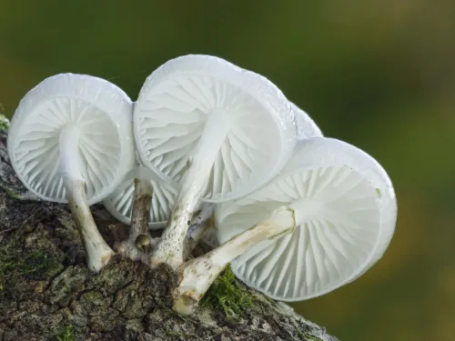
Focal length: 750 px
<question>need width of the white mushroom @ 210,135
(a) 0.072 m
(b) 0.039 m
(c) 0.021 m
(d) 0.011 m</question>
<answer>(b)</answer>
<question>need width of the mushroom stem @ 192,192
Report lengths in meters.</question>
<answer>0.005 m</answer>
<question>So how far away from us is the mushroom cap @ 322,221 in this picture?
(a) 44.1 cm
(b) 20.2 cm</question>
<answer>(b)</answer>
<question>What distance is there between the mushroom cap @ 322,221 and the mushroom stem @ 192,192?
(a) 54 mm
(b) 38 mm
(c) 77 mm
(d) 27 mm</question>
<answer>(b)</answer>
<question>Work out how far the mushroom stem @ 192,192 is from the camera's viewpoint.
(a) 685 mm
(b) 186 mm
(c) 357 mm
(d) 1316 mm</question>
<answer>(b)</answer>
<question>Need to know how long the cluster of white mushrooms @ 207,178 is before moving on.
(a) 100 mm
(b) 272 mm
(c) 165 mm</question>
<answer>(a)</answer>
